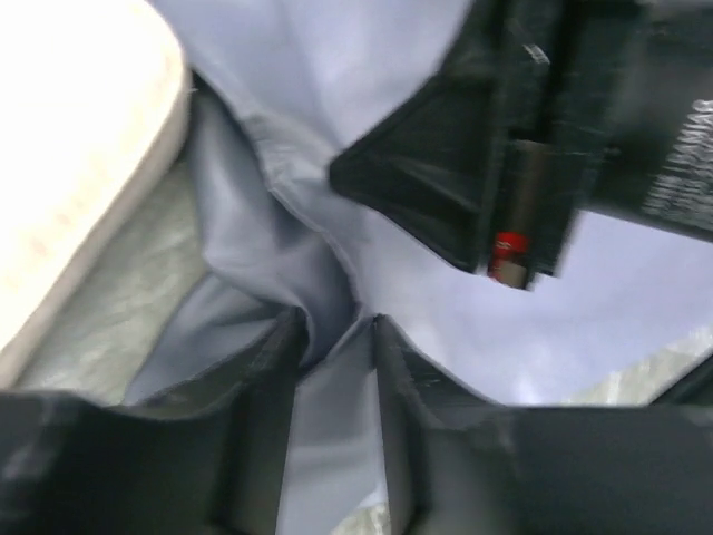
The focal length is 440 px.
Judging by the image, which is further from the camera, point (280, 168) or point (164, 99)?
point (280, 168)

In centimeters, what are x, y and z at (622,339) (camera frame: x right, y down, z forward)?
(19.3, 5.0, 31.2)

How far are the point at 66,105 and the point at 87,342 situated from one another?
4.24 inches

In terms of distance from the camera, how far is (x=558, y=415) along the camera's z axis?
3.3cm

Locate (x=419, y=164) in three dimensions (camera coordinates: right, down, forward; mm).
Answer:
(23, -37, 152)

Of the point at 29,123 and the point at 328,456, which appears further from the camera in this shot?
the point at 328,456

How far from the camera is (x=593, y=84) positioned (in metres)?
0.092

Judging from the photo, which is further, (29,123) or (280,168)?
(280,168)

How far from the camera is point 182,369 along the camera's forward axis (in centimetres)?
19.2

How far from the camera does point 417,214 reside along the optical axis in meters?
0.163

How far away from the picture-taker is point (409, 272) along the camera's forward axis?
0.775 ft

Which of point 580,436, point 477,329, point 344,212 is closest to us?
point 580,436

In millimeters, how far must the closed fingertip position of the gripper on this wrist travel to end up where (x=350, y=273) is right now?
69

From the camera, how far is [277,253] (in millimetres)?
200

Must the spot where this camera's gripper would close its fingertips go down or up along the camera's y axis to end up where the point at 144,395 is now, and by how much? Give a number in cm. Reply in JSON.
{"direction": "down", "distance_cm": 3.6}

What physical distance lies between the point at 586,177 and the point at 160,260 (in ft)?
0.532

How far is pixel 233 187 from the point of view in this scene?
0.187 m

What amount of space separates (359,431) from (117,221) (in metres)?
0.161

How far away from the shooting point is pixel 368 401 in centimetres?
23.1

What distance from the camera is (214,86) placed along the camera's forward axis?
177 mm

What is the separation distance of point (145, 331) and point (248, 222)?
0.211 ft

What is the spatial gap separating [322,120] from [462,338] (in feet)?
0.473

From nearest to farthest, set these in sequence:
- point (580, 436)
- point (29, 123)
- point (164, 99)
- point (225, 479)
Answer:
point (580, 436), point (225, 479), point (29, 123), point (164, 99)

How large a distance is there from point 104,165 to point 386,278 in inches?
5.73

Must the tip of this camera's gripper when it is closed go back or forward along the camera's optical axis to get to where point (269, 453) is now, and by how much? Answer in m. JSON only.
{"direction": "back", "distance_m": 0.056}

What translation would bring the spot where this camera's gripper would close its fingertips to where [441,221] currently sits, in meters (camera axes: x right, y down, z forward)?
(0.037, -0.035, 0.006)

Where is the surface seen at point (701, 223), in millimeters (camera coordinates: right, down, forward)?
(85, -12, 106)
